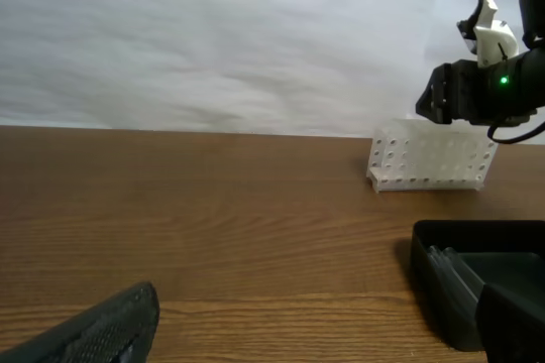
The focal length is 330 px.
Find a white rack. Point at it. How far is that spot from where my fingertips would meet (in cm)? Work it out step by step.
Where the fingertips would meet: pixel (316, 302), depth ≈ 9.7 cm
White rack: pixel (431, 158), depth ≈ 47.3 cm
Ahead = object depth - fingertip depth = 47.3 - 9.7 = 37.6 cm
Right of the fingertips ≈ 16.7 cm
Down from the fingertips ≈ -7.0 cm
Straight-line distance = √(ahead² + right² + down²) = √(37.6² + 16.7² + (-7.0)²) = 41.7 cm
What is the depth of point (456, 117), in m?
0.363
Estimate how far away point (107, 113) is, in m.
0.577
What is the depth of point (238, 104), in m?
0.595
